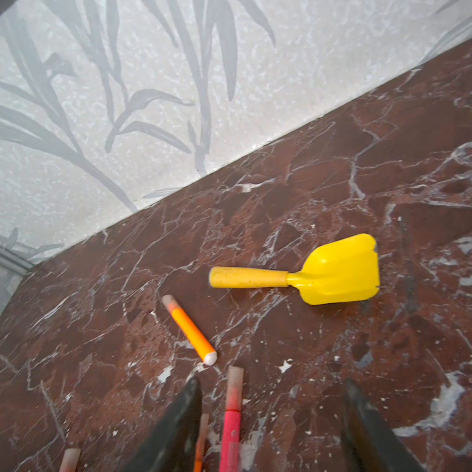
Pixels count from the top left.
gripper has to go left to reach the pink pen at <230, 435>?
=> Yes.
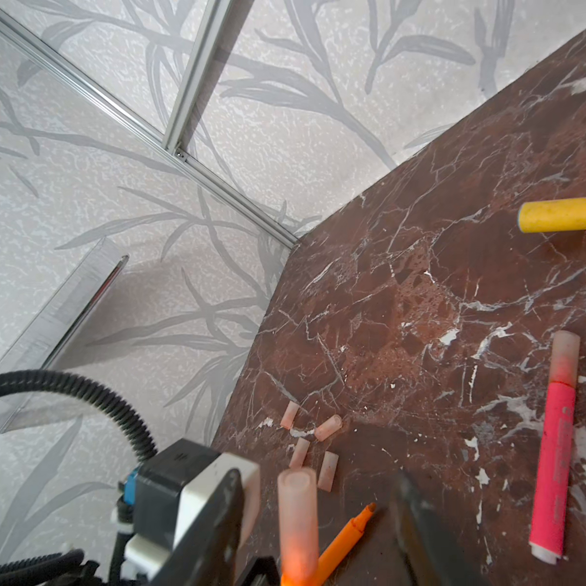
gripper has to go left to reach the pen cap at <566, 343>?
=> No.
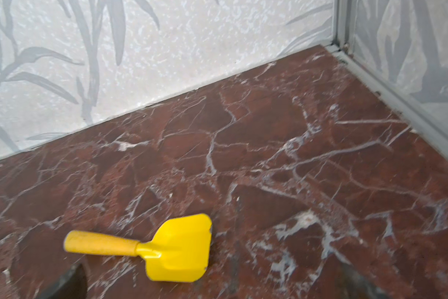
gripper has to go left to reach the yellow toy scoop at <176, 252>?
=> Yes.
